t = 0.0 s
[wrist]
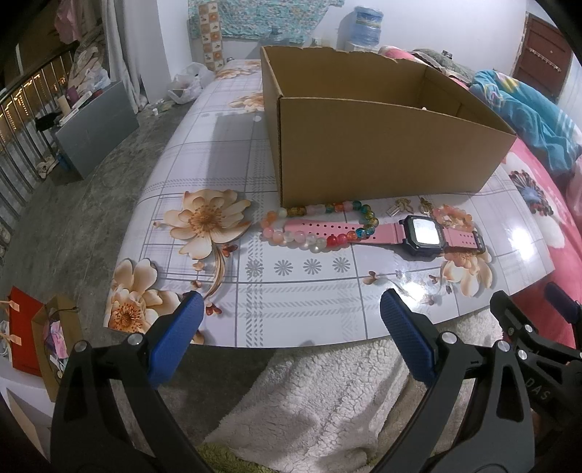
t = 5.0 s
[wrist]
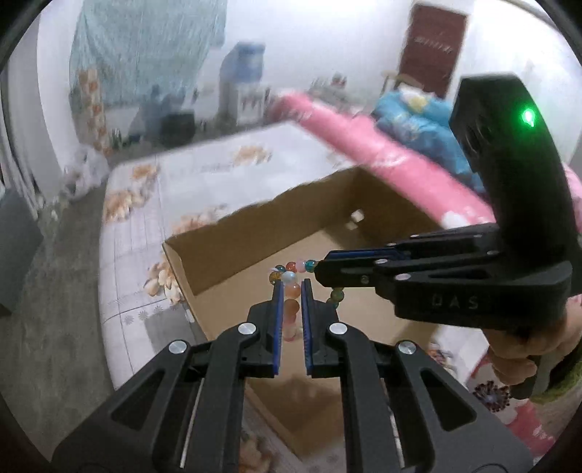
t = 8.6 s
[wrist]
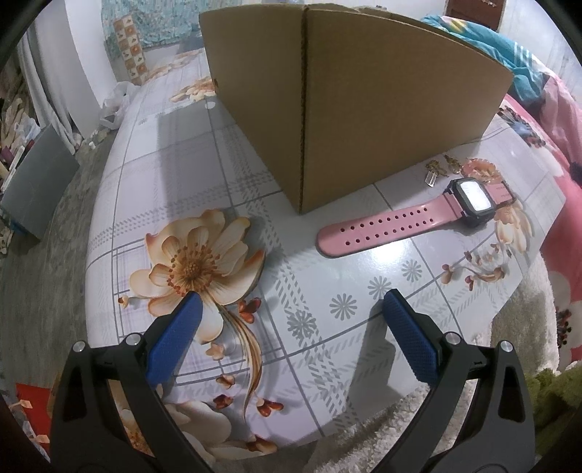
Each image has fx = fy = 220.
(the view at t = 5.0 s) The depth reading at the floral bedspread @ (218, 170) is 48 cm.
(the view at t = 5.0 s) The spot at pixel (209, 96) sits 164 cm from the camera.
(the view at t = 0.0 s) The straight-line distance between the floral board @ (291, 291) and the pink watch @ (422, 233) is 13 cm.
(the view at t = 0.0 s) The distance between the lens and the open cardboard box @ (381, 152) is 17 cm.
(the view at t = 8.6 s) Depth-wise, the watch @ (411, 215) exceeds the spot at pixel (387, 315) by 4 cm.
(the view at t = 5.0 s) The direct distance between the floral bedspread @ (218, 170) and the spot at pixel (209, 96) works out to 169 cm.
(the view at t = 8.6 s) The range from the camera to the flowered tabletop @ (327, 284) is 12 cm.
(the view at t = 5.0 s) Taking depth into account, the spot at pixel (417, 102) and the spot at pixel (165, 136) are 159 cm apart.
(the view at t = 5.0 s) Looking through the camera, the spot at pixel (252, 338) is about 7 cm away.
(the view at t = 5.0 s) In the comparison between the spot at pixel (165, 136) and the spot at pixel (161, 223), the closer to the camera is the spot at pixel (161, 223).
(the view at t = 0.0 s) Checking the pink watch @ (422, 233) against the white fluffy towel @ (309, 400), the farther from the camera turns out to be the pink watch.
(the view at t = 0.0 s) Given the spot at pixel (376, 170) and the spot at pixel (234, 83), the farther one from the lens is the spot at pixel (234, 83).
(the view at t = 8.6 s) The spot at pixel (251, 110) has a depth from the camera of 13 cm.
